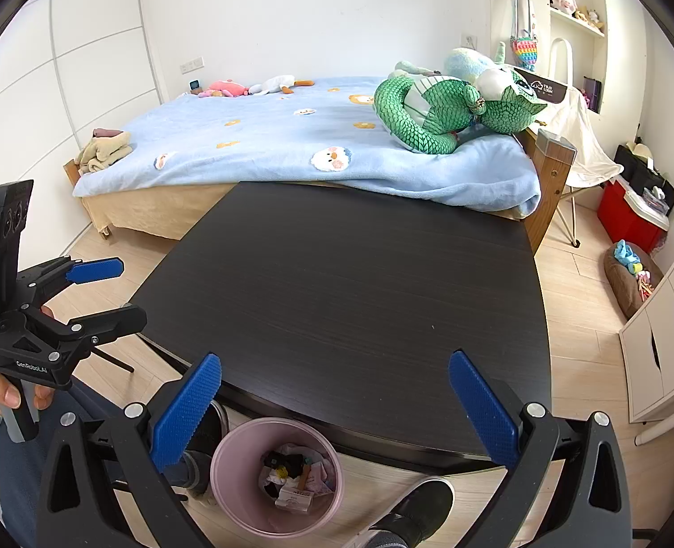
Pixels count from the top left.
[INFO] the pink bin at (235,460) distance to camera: 38.1 cm
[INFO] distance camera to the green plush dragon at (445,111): 45.7 cm
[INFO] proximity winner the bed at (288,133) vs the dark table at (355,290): the dark table
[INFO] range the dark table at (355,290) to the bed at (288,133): 57.4 cm
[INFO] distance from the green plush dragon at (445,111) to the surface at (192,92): 193.9 cm
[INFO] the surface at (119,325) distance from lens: 12.3 cm
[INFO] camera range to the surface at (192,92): 149.2 cm
